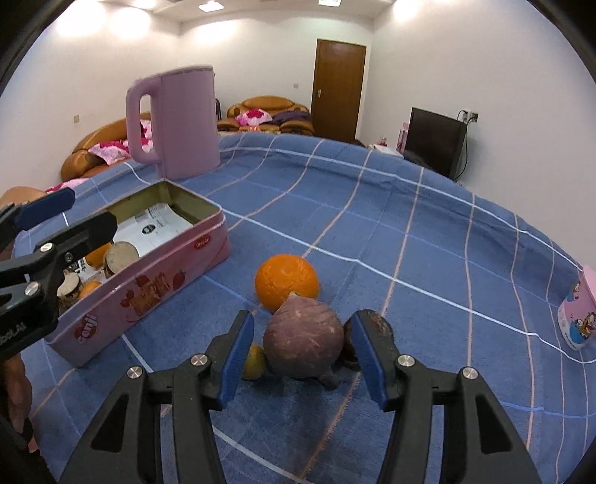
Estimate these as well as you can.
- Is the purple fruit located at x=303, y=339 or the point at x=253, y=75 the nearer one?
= purple fruit located at x=303, y=339
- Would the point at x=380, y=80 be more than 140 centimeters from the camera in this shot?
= Yes
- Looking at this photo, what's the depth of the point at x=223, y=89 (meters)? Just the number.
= 3.167
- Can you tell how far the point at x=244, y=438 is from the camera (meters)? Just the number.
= 0.097
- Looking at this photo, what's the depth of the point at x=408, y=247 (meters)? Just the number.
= 0.246
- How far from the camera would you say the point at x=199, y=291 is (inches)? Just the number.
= 7.1
